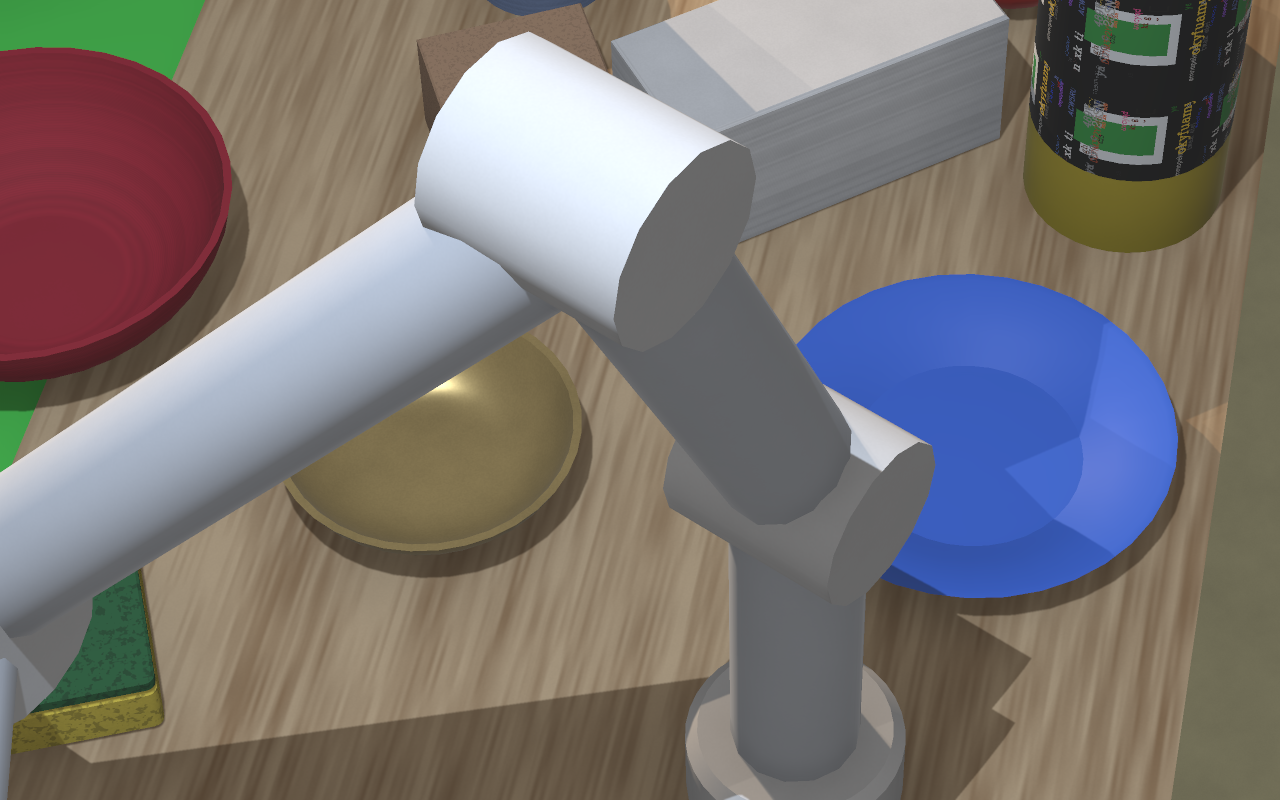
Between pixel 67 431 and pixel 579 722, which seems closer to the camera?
pixel 67 431

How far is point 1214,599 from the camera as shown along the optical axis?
7.102ft

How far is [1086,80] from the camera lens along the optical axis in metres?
1.23

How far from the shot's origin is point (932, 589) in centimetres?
117.8

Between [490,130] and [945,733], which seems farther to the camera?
[945,733]

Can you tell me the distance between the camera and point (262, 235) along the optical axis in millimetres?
1312

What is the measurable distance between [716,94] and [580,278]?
18.83 inches

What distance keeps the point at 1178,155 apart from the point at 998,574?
0.18 meters

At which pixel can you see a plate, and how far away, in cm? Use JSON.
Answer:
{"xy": [1006, 427], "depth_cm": 123.9}

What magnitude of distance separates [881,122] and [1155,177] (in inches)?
4.12

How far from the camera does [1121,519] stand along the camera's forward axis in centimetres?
119.8

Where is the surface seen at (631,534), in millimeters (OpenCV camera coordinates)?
(-3, 48, 1219)

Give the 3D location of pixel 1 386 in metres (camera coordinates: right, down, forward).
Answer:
(-0.236, -0.005, 1.271)

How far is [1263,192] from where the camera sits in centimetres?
237.7

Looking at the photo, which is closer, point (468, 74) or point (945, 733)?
point (468, 74)

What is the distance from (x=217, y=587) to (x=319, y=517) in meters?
0.05

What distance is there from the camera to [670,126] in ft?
2.60

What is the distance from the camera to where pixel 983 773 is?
1.15m
